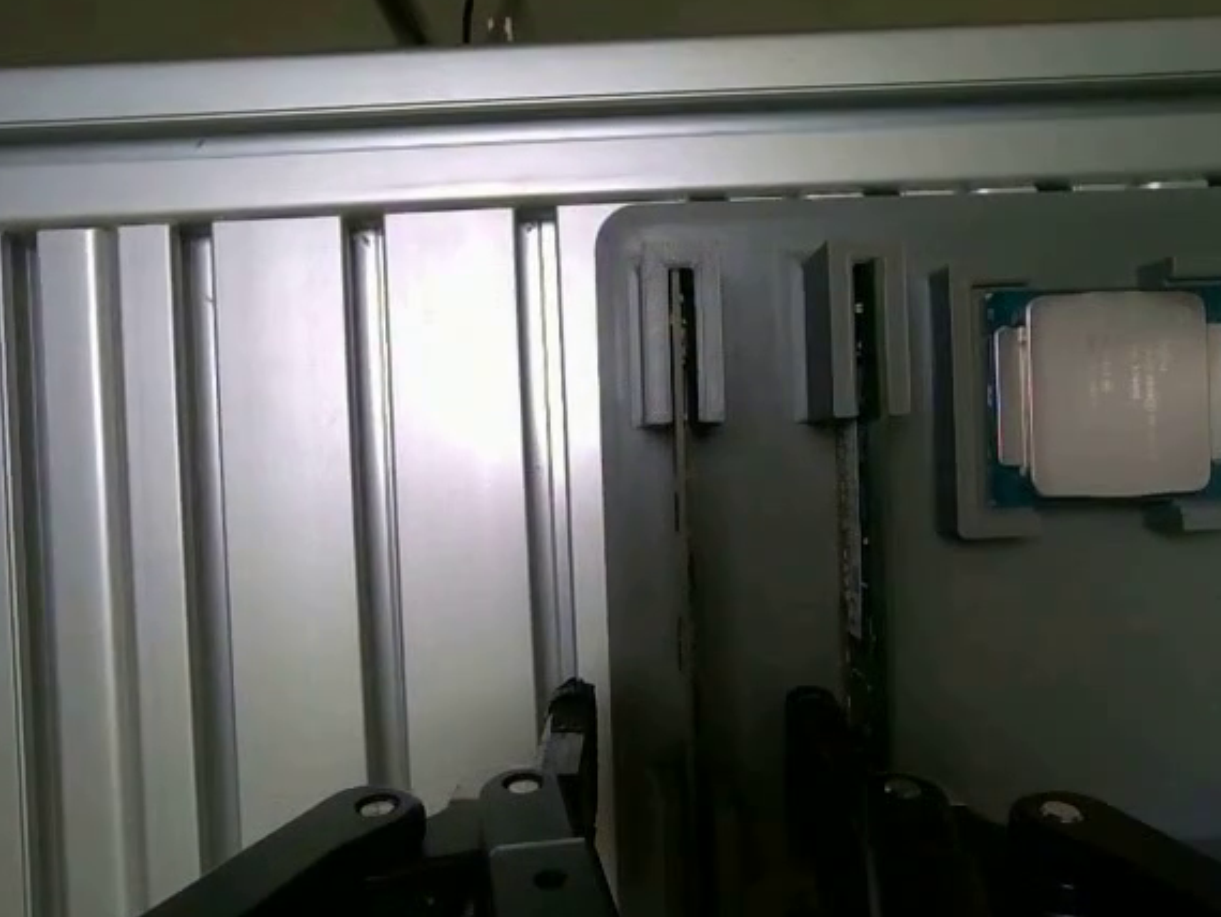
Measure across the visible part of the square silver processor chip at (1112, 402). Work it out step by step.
Real size ≈ 4.2 cm
Edges: (1112, 292), (1112, 495)
Size in the image = 495 - 292 = 203 px
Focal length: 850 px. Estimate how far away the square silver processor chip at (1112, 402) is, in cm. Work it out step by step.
Distance from the camera = focal length × real size / size in the image = 850 × 4.2 / 203 = 17.6 cm
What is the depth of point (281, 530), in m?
0.19
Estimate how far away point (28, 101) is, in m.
0.19
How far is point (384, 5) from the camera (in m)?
0.43
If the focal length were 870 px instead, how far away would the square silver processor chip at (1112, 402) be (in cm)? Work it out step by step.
Distance from the camera = focal length × real size / size in the image = 870 × 4.2 / 203 = 18.0 cm
